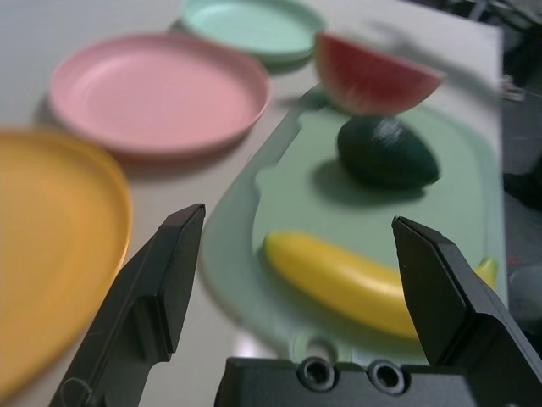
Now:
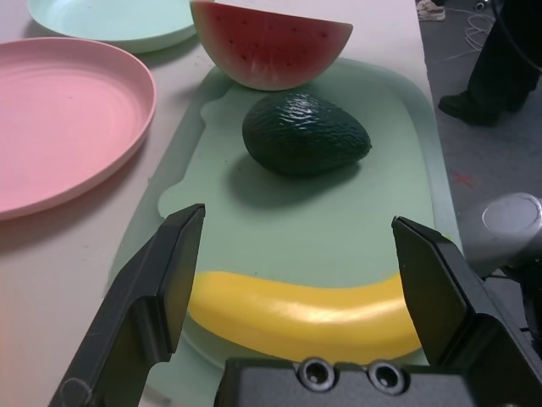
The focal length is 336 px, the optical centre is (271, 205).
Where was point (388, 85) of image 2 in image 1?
[462, 135]
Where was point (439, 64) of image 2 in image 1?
[508, 142]
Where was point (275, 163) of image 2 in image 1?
[359, 168]
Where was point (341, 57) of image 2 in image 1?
[424, 103]
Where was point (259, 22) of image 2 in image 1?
[366, 58]
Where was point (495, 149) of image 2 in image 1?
out of view
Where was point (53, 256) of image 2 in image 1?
[168, 195]
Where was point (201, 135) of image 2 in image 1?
[295, 136]
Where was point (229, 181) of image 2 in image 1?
[314, 176]
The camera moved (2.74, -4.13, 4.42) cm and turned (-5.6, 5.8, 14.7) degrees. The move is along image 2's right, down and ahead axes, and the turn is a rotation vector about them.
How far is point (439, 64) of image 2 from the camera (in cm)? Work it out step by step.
Match in image 1: (508, 142)
Lens distortion: small
Corrected for the turn = (508, 142) rotated by (5.6, -5.8, -14.7) degrees = (440, 60)
Parallax in y = 60 − 64 = -4 px, too small to triangulate
Depth ≈ 173.0 cm
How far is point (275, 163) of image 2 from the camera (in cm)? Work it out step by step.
Match in image 1: (359, 168)
Lens distortion: small
Corrected for the turn = (359, 168) rotated by (5.6, -5.8, -14.7) degrees = (309, 119)
Parallax in y = 119 − 163 = -44 px
Pixels from centre = 119 − 205 = -86 px
Depth = (focal length × move down − pixels from centre × move ahead) / parallax = (336 × (-4.13) − (-86) × 4.42) / (-44) = (-1387.68 − (-380.12)) / (-44) = -1007.56 / (-44) = 22.9 cm
